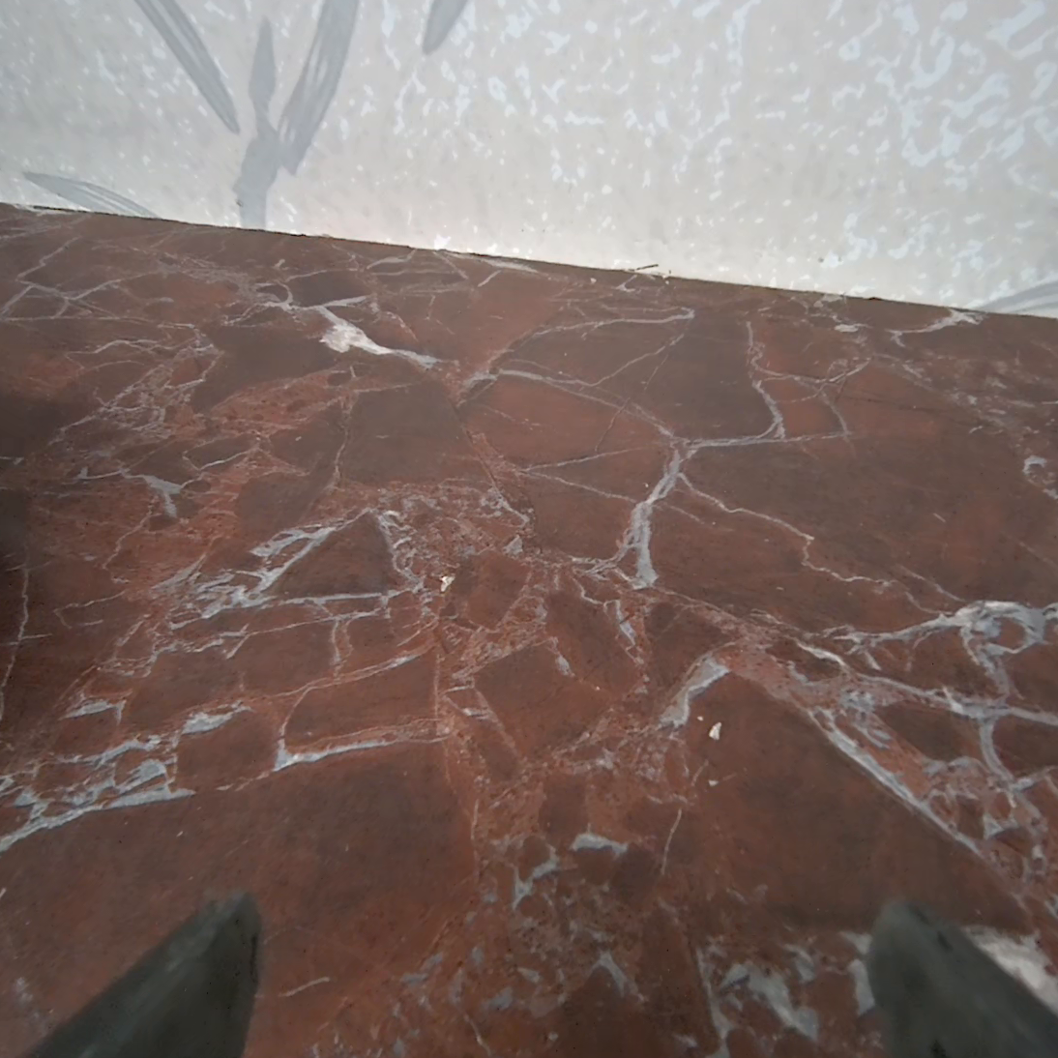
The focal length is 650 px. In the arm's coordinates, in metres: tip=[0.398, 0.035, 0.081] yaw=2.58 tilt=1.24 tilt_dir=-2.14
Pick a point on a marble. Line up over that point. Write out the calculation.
Marble: pixel (572, 623)
Where the gripper would land: (556, 1041)
Error right in the picture ≈ 0.004 m
Error up in the picture ≈ 0.111 m
Picture right, in the arm's axes = (cos(yaw), sin(yaw)) = (cos(2.58), sin(2.58)) = (-0.846, 0.533)
Picture up, in the arm's axes = (-sin(yaw), cos(yaw)) = (-0.533, -0.846)
Move = error right × picture right + error up × picture up = 0.004 × (-0.846, 0.533) + 0.111 × (-0.533, -0.846) = (-0.063, -0.092) m
Target = tip + move = (0.398, 0.035) + (-0.063, -0.092) = (0.335, -0.057) m
Distance to move = √((-0.063)² + (-0.092)²) = 0.112 m
Lined up before the move (within 0.02 m)? 0.112 ≥ 0.02, so no
